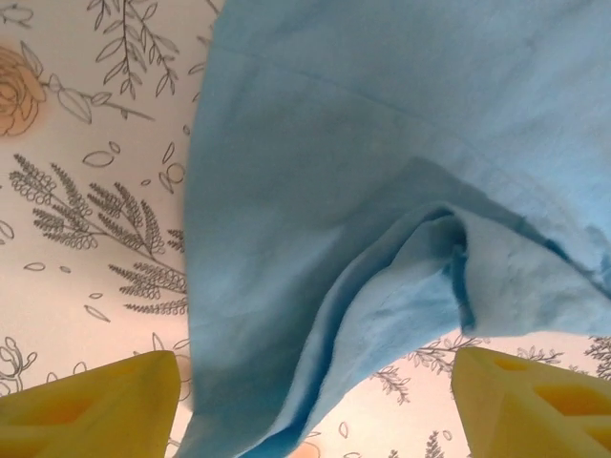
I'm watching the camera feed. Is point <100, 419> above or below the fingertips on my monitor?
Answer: below
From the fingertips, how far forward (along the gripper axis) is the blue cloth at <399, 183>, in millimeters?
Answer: roughly 54mm
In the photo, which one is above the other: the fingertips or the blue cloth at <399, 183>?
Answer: the blue cloth at <399, 183>
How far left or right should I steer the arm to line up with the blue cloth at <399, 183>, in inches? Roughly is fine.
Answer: right 1in
